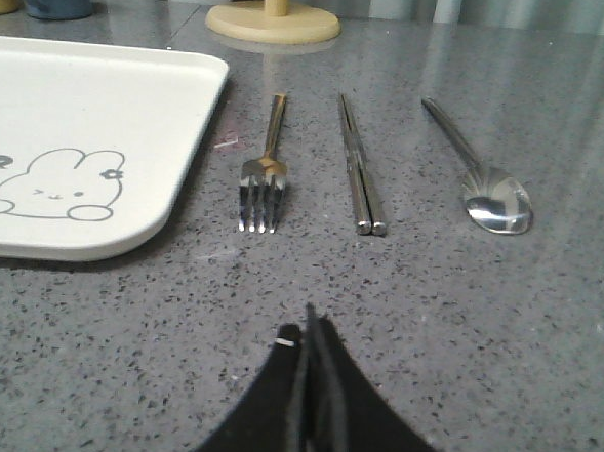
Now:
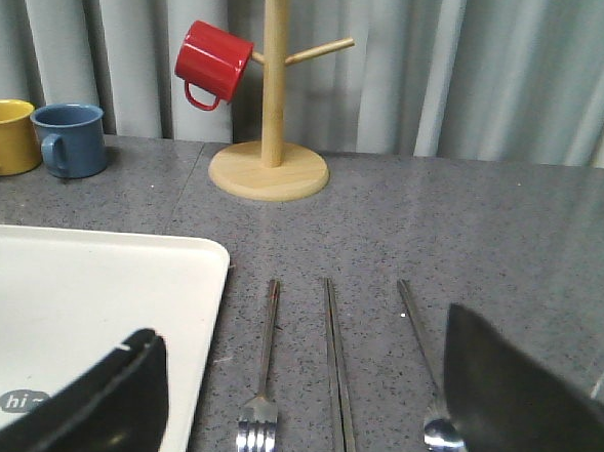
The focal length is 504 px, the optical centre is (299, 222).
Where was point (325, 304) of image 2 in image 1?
[340, 111]
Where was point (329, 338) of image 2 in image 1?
[346, 134]
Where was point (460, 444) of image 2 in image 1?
[507, 211]
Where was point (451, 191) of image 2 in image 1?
[477, 45]
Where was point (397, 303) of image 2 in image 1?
[422, 115]
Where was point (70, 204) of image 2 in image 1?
[49, 35]
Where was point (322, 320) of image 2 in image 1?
[336, 123]
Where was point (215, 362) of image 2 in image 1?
[213, 146]
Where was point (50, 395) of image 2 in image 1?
[13, 158]
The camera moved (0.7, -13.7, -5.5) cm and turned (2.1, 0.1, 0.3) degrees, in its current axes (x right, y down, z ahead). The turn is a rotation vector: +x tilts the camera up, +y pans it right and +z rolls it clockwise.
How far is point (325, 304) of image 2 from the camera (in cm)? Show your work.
In image 1: (340, 111)
Lens distortion: small
Without the rotation = (340, 111) rotated by (-2.1, -0.1, -0.3) degrees = (338, 130)
Shift in y = 130 - 304 = -174 px
Pixels from centre = 130 - 222 = -92 px
Depth = (focal length * move down - pixels from centre * move ahead) / shift = (504 * (-13.7) - (-92) * (-5.5)) / (-174) = (-6904.8 - 506) / (-174) = -7410.8 / (-174) = 42.6 cm
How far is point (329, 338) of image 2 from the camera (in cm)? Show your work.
In image 1: (346, 134)
Lens distortion: small
Without the rotation = (346, 134) rotated by (-2.1, -0.1, -0.3) degrees = (344, 153)
Shift in y = 153 - 338 = -185 px
Pixels from centre = 153 - 222 = -69 px
Depth = (focal length * move down - pixels from centre * move ahead) / shift = (504 * (-13.7) - (-69) * (-5.5)) / (-185) = (-6904.8 - 379.5) / (-185) = -7284.3 / (-185) = 39.4 cm
